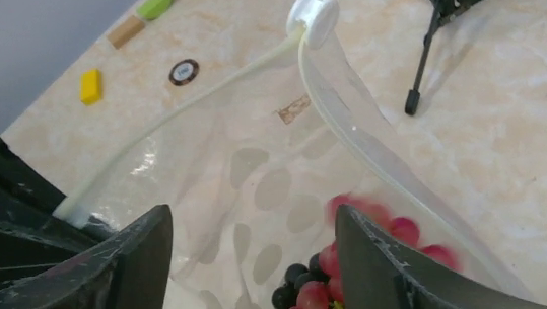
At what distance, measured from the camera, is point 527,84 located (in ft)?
1.24

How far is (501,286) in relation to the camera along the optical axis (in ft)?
1.00

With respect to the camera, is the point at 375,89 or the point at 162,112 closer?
the point at 375,89

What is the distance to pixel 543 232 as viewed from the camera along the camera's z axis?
31.4 centimetres

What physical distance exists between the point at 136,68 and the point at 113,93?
45 mm

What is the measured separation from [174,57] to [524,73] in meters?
0.39

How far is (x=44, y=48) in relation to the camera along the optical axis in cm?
64.9

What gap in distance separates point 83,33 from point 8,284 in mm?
605

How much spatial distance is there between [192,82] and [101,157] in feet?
0.45

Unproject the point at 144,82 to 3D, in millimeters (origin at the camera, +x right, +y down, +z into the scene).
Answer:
(-163, -91, 550)

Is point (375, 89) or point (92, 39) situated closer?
point (375, 89)

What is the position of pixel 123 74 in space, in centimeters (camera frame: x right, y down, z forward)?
(-19.8, -10.6, 57.4)

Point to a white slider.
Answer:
[313,15]

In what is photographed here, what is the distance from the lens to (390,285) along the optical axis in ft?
0.29

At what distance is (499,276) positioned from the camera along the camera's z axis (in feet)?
1.01

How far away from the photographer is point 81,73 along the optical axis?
0.61 metres

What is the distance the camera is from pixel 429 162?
370 mm

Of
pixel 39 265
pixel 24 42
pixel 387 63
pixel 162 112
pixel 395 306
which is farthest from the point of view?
pixel 24 42
